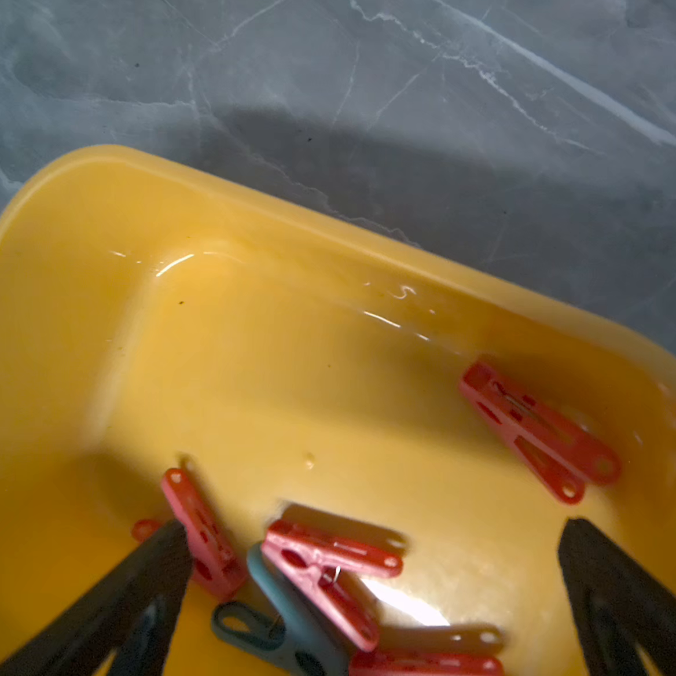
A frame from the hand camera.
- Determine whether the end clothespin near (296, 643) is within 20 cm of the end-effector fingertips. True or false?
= True
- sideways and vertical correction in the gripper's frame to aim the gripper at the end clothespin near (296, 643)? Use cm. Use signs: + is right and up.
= [-2.7, -8.0]
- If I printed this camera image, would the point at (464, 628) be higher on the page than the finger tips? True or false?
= False
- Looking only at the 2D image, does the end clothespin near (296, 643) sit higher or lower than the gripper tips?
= Lower
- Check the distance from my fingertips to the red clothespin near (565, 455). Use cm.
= 7.4
